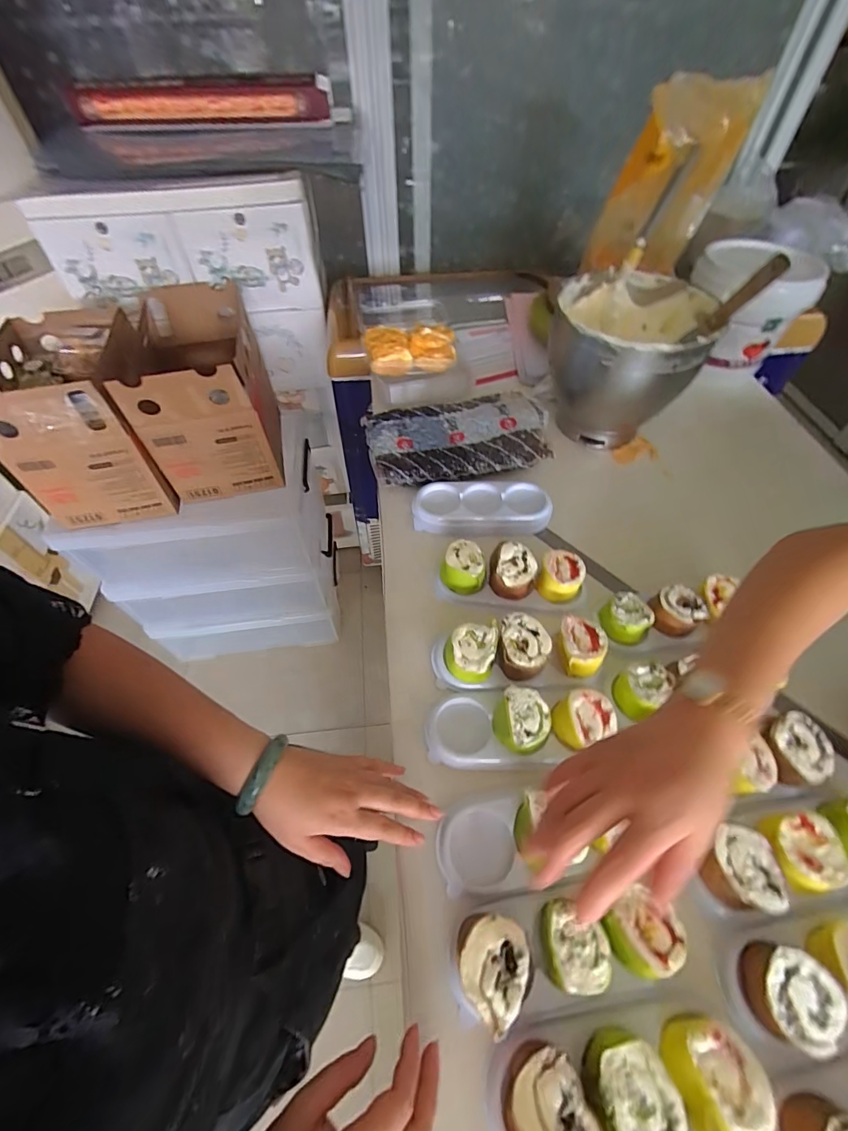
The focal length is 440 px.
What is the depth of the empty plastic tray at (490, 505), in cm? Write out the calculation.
Edges: (411, 511), (552, 506)
Actual span ~ 22.1 cm
Span in the image = sqrt((552 - 411)**2 + (511 - 506)**2) = 141 px
Distance = focal length * actual span / span in the image = 440 * 22.1 / 141 = 69.0 cm
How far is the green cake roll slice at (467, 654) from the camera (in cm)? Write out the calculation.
Edges: (471, 623), (471, 685)
Actual span ~ 7.4 cm
Span in the image = 685 - 623 = 62 px
Distance = focal length * actual span / span in the image = 440 * 7.4 / 62 = 52.5 cm
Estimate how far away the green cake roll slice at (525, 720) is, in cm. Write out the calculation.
Edges: (521, 687), (521, 755)
Actual span ~ 7.4 cm
Span in the image = 755 - 687 = 68 px
Distance = focal length * actual span / span in the image = 440 * 7.4 / 68 = 47.9 cm
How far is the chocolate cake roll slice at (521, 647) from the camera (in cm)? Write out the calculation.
Edges: (522, 612), (522, 681)
Actual span ~ 8.3 cm
Span in the image = 681 - 612 = 69 px
Distance = focal length * actual span / span in the image = 440 * 8.3 / 69 = 52.9 cm
